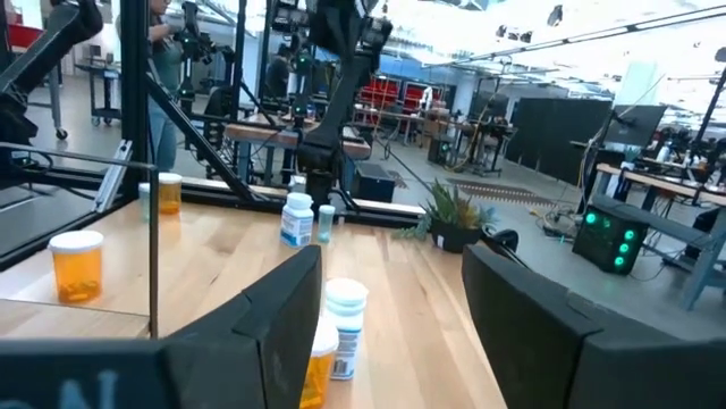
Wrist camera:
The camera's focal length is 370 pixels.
Input: How long would a straight line from the spot at pixel column 687, row 284 to the spot at pixel column 672, row 151 be? Answer in m. Format: JSON
Output: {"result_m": 1.29}
Input: Give me the range from the camera to the spot at pixel column 57, row 248. Answer in m. Format: JSON
Output: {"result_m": 0.37}
Input: I'd like to know the distance between the spot at pixel column 636, row 284 and the spot at pixel column 57, row 248. Answer in m. Format: JSON
Output: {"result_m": 4.10}
Input: What is the distance between the camera and the spot at pixel column 224, row 199? Answer in m. Format: JSON
Output: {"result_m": 0.75}
Input: Is it more than 1.5 m from the camera to the spot at pixel column 687, row 284? Format: JSON
Output: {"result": true}
Input: Say which is more distant from the camera: the spot at pixel column 636, row 284 or the spot at pixel column 32, row 315. Format: JSON
Output: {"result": "spot at pixel column 636, row 284"}
Input: Tell me the distance from the viewpoint to the spot at pixel column 47, row 99. Answer in m. Format: JSON
Output: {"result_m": 4.05}
